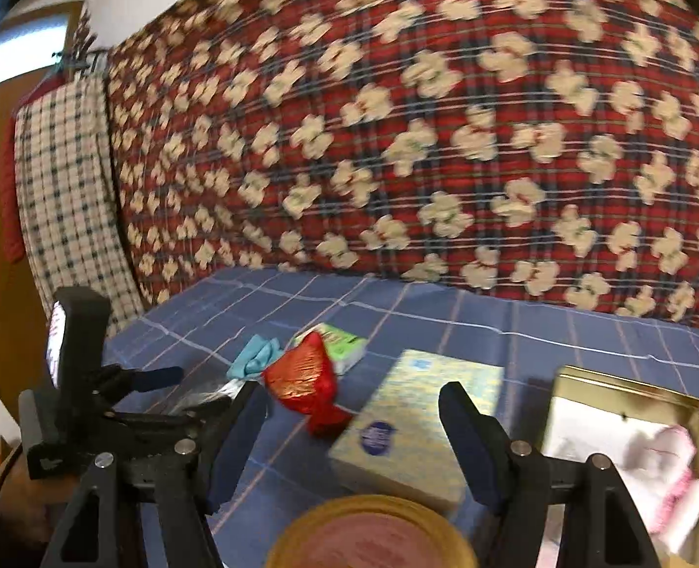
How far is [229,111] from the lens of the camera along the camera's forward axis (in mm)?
476

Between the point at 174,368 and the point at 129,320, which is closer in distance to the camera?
the point at 174,368

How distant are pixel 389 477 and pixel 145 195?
95.4 centimetres

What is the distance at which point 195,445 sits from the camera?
0.069 meters

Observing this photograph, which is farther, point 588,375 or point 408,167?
point 408,167

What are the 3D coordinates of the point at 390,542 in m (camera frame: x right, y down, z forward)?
(0.021, 0.131, 0.111)

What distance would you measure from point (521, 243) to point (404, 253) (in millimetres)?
185

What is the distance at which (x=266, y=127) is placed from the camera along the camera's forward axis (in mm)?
462

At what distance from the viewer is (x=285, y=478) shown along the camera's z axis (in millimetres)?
202

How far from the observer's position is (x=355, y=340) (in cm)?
33.3

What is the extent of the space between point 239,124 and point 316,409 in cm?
50.3

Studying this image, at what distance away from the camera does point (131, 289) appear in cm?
84.4

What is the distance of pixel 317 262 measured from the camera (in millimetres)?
563

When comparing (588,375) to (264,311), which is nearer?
(588,375)

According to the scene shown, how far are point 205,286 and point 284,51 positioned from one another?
0.490 meters

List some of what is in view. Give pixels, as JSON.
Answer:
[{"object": "rectangular gold tin", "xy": [633, 465]}]

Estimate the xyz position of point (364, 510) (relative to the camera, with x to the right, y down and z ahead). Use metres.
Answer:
(0.008, 0.124, 0.131)

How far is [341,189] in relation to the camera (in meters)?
0.459
